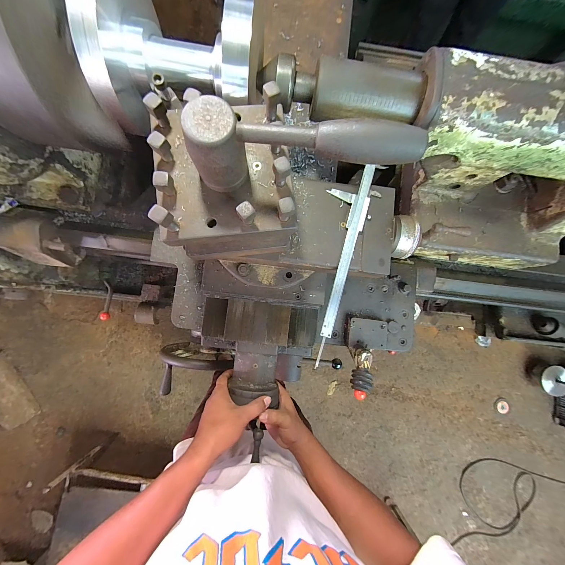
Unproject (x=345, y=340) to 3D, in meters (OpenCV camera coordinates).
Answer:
(0.124, 0.115, 0.476)

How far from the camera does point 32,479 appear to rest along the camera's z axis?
1.294m

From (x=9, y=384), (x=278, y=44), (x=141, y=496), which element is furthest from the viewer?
(x=9, y=384)

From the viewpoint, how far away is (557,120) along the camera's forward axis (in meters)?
0.289

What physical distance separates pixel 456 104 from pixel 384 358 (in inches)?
53.39

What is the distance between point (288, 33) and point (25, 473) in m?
2.222

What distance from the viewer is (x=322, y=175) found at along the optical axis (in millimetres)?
451

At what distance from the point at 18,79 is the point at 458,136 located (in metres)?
0.495

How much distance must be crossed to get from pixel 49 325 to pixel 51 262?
118.9 centimetres

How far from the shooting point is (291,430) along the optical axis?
429 millimetres

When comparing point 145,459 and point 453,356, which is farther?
point 453,356

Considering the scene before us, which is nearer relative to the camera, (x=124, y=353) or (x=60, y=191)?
(x=60, y=191)

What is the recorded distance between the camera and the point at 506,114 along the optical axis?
0.285 meters

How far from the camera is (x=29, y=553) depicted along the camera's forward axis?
1.223 meters

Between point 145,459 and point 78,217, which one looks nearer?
point 78,217

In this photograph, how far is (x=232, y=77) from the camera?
25.3cm

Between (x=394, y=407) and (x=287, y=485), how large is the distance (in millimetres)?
1276

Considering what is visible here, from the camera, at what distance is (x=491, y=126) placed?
293 mm

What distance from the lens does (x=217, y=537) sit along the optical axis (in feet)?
0.807

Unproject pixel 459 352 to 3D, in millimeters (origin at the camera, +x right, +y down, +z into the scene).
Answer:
(1059, 417, 1439)

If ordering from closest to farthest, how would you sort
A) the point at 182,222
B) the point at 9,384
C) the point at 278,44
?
the point at 182,222
the point at 278,44
the point at 9,384

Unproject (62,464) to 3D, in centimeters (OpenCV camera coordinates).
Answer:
(-119.2, 98.5, 130.4)

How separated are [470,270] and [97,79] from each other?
73.0 cm
